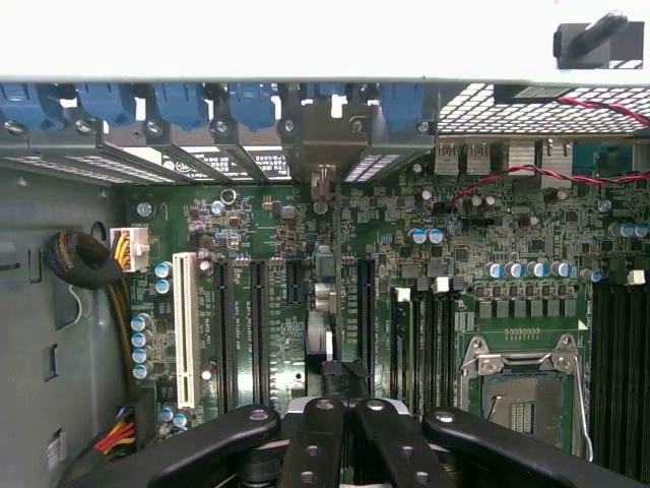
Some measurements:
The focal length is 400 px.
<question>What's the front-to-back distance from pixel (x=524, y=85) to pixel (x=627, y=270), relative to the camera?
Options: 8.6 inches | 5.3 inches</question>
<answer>5.3 inches</answer>
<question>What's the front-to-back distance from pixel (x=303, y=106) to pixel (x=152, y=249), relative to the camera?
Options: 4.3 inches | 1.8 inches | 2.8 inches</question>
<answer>4.3 inches</answer>
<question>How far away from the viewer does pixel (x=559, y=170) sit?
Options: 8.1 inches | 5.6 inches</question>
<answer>8.1 inches</answer>
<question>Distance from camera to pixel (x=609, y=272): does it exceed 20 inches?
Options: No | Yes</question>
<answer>No</answer>
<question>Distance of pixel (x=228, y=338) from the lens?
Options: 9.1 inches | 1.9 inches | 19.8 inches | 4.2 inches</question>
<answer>9.1 inches</answer>
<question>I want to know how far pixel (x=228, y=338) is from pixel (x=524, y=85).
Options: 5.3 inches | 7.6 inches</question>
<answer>7.6 inches</answer>
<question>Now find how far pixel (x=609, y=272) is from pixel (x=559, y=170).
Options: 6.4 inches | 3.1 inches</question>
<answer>3.1 inches</answer>
